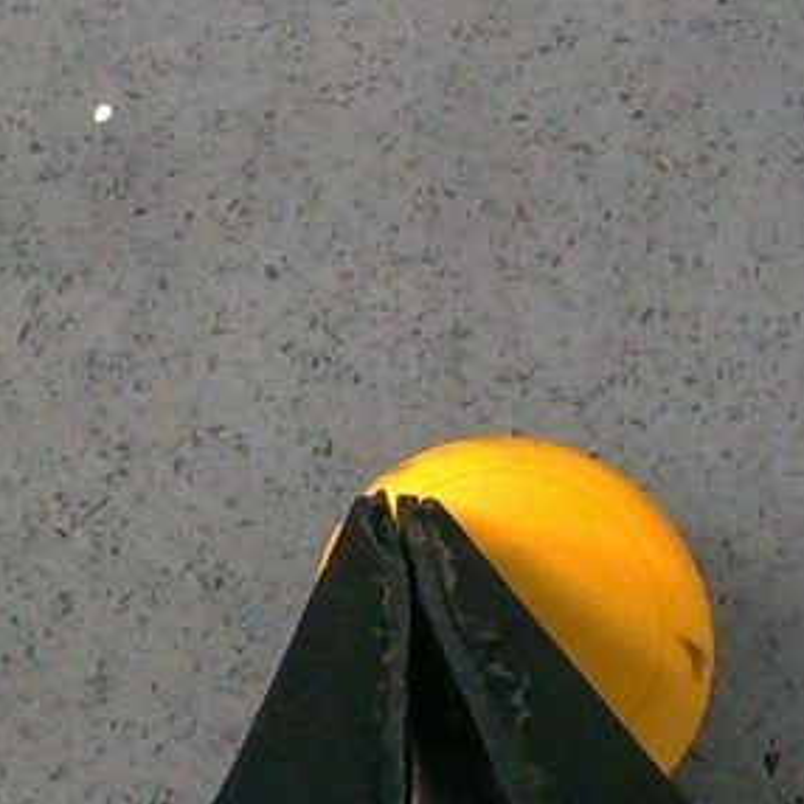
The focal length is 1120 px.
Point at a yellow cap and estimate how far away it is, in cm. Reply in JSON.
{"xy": [580, 574], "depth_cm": 10.5}
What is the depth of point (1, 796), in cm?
17.9
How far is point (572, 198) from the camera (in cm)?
22.8
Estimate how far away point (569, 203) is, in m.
0.227
